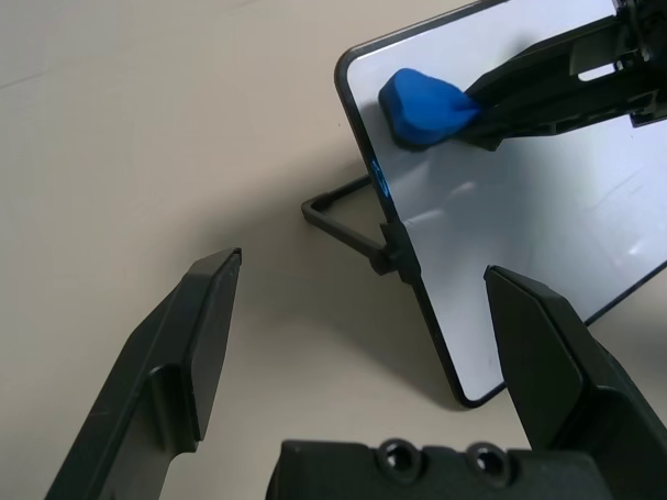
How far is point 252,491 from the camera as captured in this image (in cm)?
23.7

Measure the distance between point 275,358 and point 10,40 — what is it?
39.2 centimetres

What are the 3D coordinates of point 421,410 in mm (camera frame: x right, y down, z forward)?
(53, 97, 262)

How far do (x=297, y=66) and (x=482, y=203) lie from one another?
0.231 m

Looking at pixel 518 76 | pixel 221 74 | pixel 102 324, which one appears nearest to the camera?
pixel 518 76

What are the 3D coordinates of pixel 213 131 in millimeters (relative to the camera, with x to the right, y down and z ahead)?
(-97, -97, 351)

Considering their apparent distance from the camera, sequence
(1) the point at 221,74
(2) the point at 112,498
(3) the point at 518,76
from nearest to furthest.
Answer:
(2) the point at 112,498, (3) the point at 518,76, (1) the point at 221,74

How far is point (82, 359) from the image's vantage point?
0.265 m

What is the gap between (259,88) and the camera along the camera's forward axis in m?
0.373

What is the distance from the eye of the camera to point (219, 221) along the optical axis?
1.039 feet

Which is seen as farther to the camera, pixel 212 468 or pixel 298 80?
pixel 298 80

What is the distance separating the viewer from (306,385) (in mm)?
265

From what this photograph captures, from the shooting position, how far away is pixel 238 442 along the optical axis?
24.8 cm

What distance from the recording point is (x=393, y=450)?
0.061m

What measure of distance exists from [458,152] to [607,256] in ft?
0.458

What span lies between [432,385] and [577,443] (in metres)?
0.189

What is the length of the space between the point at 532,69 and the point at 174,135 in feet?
0.880

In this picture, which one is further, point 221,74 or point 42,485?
point 221,74

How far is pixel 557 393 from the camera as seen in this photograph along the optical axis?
8.7cm

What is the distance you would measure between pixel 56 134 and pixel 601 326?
17.17 inches

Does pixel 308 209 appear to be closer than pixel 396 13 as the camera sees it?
Yes

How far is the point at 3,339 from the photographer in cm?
27.1

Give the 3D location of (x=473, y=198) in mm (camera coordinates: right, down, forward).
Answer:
(75, -28, 236)
